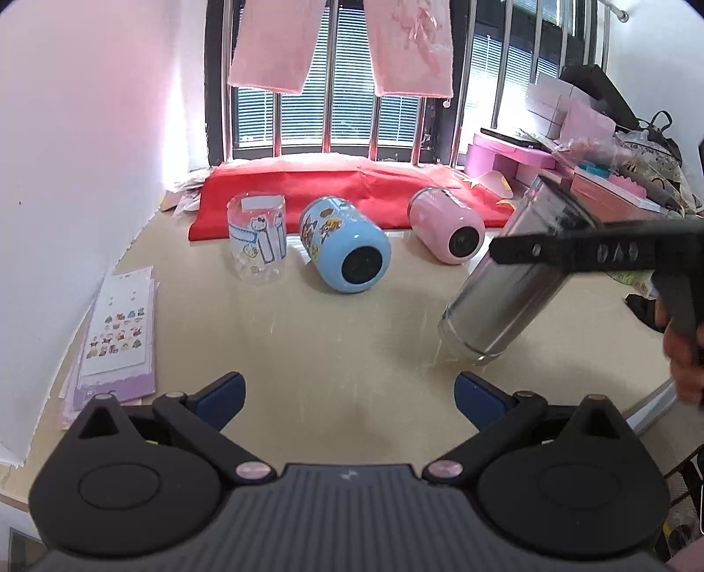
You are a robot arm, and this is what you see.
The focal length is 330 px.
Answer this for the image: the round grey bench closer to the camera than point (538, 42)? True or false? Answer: No round grey bench visible
Where in the image can you see the beige table? Answer: (308, 342)
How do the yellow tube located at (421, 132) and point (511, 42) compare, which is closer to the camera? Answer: No yellow tube in this image
Where in the image can you see a blue cup? Answer: (345, 243)
Find the pink cup and give the pixel. Answer: (449, 229)
